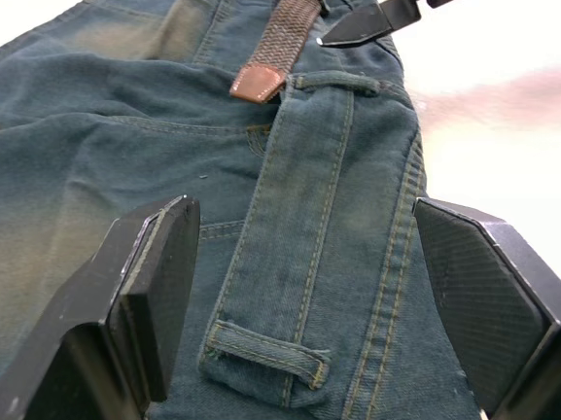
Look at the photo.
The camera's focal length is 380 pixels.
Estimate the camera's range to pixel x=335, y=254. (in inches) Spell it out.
Eight inches.
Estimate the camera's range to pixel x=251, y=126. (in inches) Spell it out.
Eleven inches.
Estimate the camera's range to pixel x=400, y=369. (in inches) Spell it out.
Seven inches.
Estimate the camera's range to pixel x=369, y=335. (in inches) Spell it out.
Seven inches.
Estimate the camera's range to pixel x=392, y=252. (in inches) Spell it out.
Eight inches.
